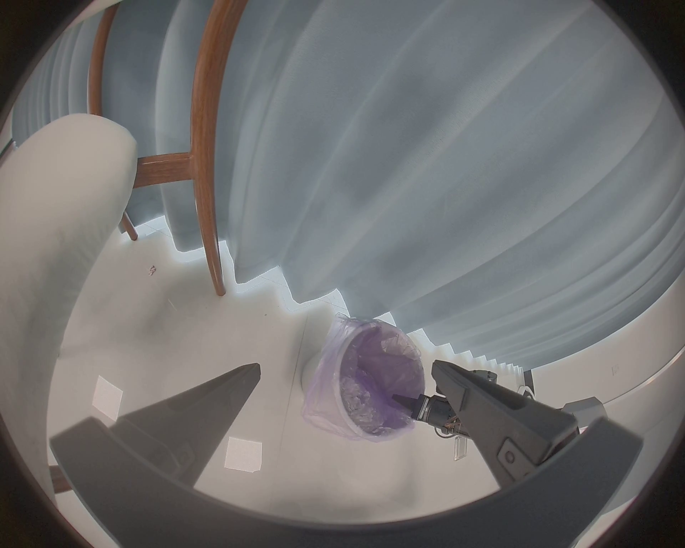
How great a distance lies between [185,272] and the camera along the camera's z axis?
0.437 meters

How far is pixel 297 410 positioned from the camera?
1.387 ft

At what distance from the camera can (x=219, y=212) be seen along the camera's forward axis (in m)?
0.398

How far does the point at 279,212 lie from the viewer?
336 millimetres

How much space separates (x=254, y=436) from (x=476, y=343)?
2.761 ft

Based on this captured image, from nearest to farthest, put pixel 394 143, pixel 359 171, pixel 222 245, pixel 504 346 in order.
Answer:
pixel 394 143
pixel 359 171
pixel 222 245
pixel 504 346

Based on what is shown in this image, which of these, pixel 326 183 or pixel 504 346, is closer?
pixel 326 183

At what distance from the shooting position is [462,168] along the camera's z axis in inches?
9.36

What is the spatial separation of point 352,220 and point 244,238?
216 mm

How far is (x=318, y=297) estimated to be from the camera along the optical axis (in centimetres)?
54.9

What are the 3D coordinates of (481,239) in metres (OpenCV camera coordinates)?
(0.263, -0.066, 0.293)

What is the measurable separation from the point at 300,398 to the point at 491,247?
22.60 inches

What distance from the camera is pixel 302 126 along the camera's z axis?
0.203 meters

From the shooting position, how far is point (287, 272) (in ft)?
1.701

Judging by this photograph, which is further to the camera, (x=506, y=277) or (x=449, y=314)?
(x=449, y=314)

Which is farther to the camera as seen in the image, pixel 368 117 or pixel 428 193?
pixel 428 193

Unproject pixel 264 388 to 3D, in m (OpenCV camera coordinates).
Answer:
(-0.200, 0.294, 0.409)

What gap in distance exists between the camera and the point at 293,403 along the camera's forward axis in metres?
0.424

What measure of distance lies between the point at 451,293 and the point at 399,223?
1.042 feet

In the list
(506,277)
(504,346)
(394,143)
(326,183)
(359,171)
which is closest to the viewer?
(394,143)

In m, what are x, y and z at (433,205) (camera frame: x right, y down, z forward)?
(0.176, -0.133, 0.319)

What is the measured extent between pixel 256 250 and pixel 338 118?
1.023 feet

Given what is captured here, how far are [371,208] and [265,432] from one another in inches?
22.94
